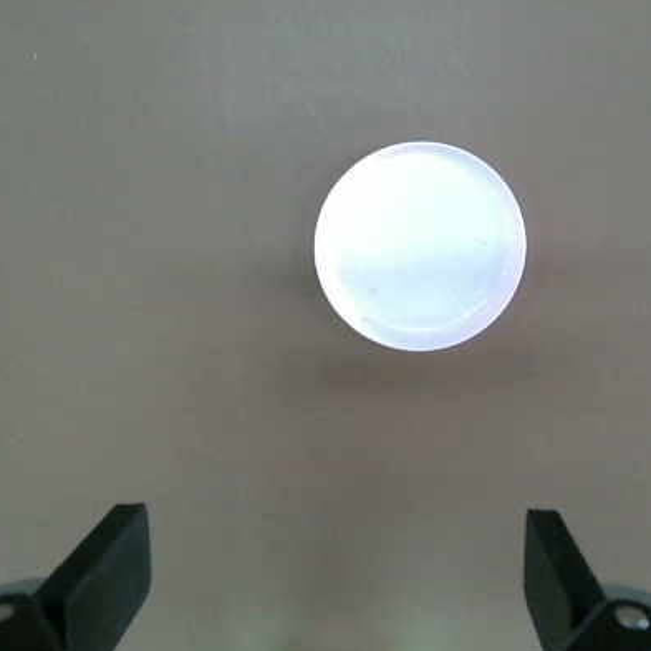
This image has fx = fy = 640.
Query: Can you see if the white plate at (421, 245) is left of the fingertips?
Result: Nope
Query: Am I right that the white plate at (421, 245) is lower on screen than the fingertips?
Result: Nope.
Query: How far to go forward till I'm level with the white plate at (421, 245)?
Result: 41.6 cm from the fingertips.
